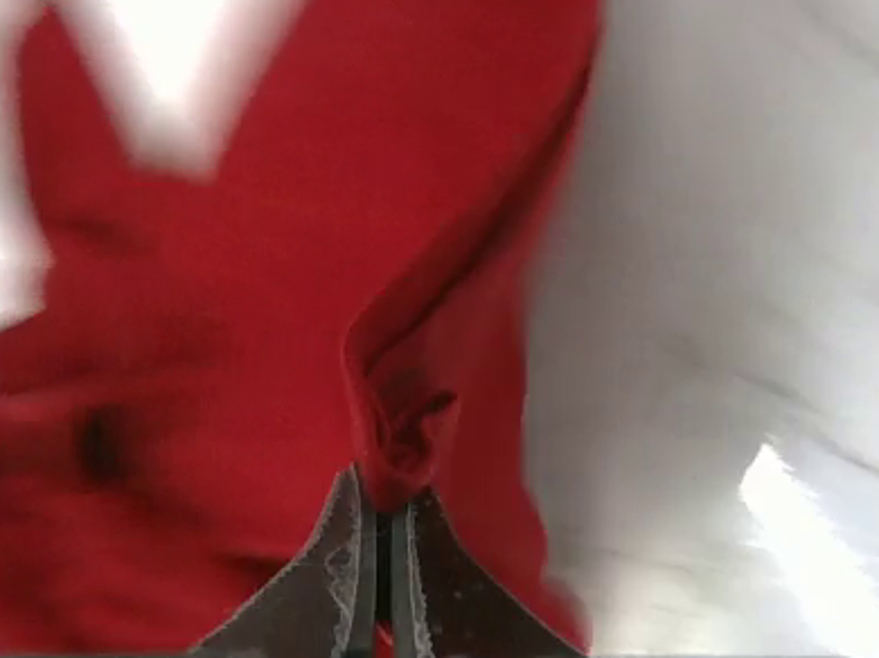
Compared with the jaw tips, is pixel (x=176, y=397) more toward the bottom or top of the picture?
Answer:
top
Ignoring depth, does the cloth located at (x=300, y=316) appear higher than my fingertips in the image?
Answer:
yes
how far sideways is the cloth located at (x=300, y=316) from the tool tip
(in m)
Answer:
0.031 to the left
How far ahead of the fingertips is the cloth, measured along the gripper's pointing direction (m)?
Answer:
0.133
